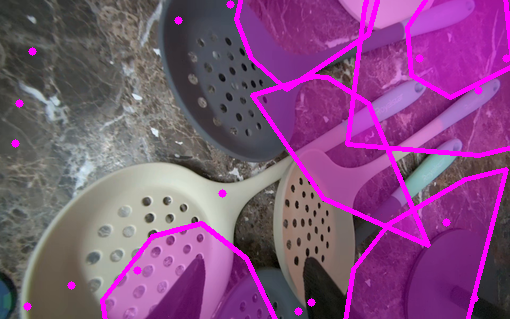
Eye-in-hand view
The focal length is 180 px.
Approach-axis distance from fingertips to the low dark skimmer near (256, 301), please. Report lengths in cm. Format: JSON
{"value_cm": 1.8}
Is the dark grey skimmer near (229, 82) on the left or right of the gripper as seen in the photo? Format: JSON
{"value": "left"}
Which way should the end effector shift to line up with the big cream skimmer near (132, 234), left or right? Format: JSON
{"value": "left"}
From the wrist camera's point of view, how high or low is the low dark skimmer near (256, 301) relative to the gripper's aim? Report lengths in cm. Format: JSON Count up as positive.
{"up_cm": -6.5}
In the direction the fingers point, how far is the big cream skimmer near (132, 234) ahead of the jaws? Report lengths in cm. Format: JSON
{"value_cm": 1.6}
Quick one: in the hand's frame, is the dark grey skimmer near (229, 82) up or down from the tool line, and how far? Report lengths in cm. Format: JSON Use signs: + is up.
{"up_cm": 8.0}
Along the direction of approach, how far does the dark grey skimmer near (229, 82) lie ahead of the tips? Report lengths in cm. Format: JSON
{"value_cm": 6.8}
